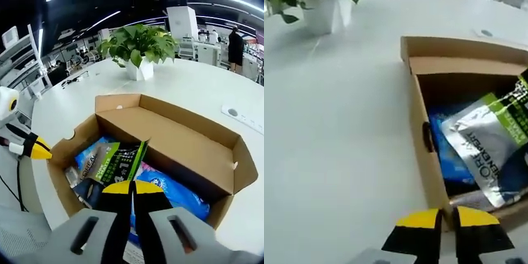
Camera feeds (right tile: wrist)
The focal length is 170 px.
1. Does the open cardboard shoe box at (483, 51) or the pouch at (507, 137) sit farther from the camera?
a) the open cardboard shoe box b) the pouch
a
2. From where this photo was taken, how far away is the white table at (302, 140)?
a) 25 centimetres b) 16 centimetres
a
3. Let me know the depth of the point at (325, 146).
a) 24 centimetres b) 13 centimetres
a
4. Work out how far the point at (334, 85) is from the camera's viewpoint.
a) 30 centimetres b) 16 centimetres
a
